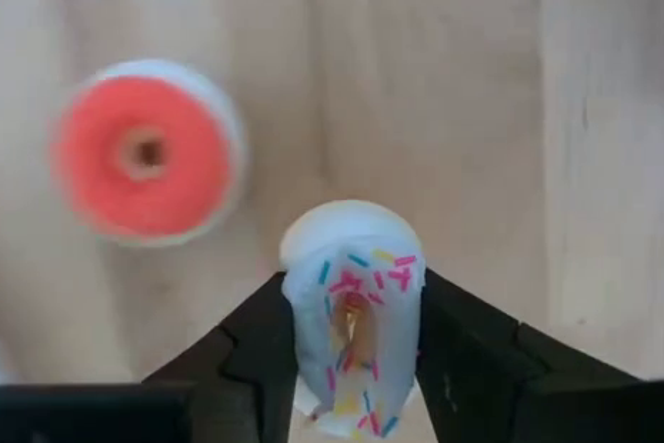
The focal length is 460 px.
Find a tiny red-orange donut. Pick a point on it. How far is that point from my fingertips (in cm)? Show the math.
Where the fingertips would meet: at (348, 280), depth ≈ 11.0 cm
Tiny red-orange donut: at (150, 207), depth ≈ 11.1 cm
Forward = object depth - fingertip depth = 11.1 - 11.0 = 0.1 cm
Right of the fingertips ≈ -4.7 cm
Down from the fingertips ≈ -1.7 cm
Distance = sqrt(forward^2 + right^2 + down^2) = sqrt(0.1^2 + (-4.7)^2 + (-1.7)^2) = 5.0 cm
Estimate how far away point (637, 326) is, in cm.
15.3
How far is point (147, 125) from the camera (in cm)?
11.1
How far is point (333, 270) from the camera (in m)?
0.089
